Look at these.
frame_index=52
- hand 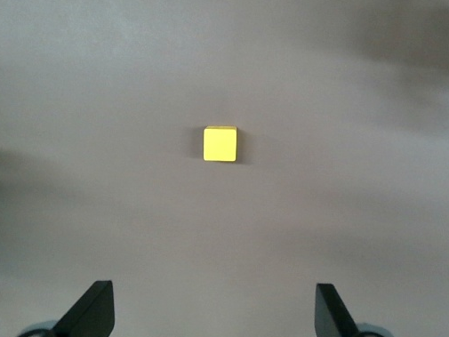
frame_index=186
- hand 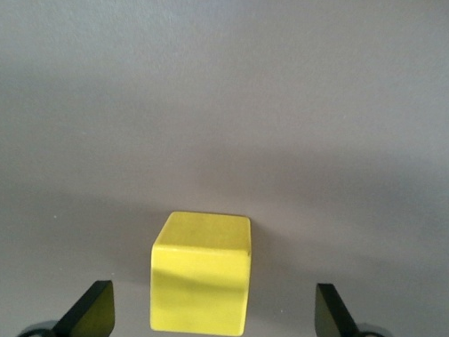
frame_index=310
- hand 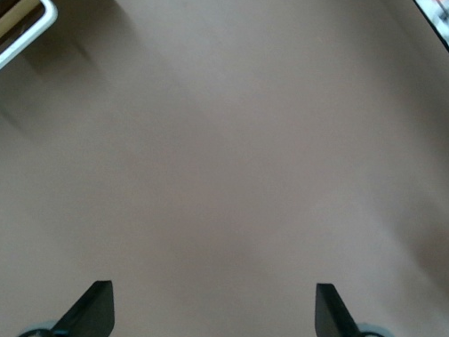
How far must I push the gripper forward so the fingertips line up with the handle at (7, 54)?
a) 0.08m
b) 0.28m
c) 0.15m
b) 0.28m
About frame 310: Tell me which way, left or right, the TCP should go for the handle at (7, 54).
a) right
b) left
b) left
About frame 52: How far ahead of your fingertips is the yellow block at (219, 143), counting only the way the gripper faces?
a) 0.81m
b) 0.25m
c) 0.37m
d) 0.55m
c) 0.37m
